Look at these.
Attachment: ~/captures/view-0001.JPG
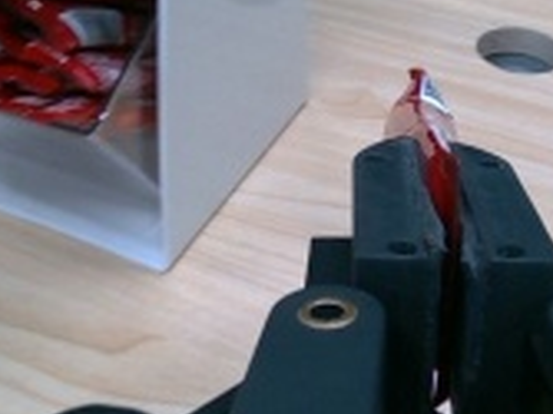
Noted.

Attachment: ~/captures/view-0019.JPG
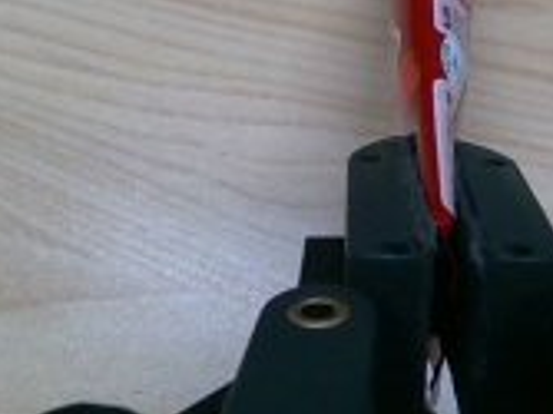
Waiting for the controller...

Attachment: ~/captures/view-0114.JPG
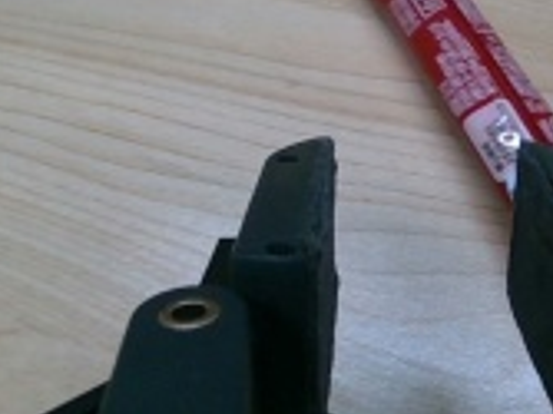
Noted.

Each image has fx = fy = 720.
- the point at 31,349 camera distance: 138 millimeters
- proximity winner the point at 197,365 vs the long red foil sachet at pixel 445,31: The point at 197,365
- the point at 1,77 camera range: 172 millimeters
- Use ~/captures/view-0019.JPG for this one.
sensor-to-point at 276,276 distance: 133 millimeters
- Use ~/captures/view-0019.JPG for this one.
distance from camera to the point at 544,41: 165 millimeters
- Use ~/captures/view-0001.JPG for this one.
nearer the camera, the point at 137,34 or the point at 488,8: The point at 137,34
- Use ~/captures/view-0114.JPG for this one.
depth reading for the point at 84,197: 154 millimeters
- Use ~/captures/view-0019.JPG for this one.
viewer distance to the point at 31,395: 122 millimeters
